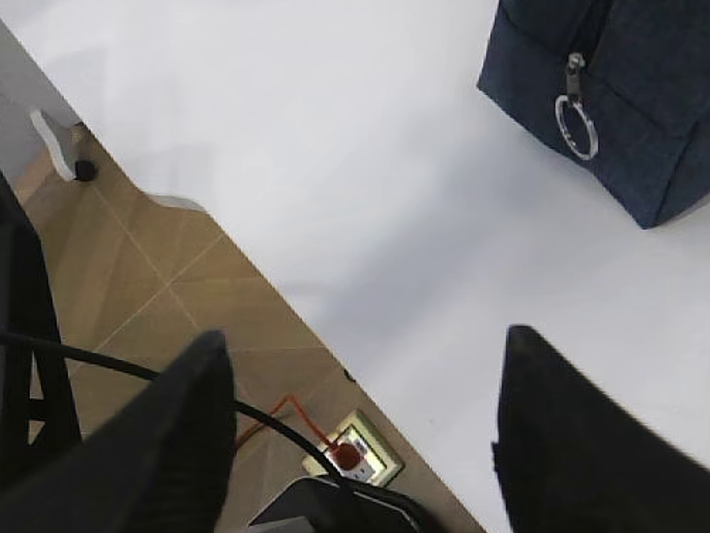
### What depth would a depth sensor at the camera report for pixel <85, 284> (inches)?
~61.1 inches

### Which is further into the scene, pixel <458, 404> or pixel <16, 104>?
Pixel <16, 104>

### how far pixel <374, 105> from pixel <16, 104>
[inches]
~48.7 inches

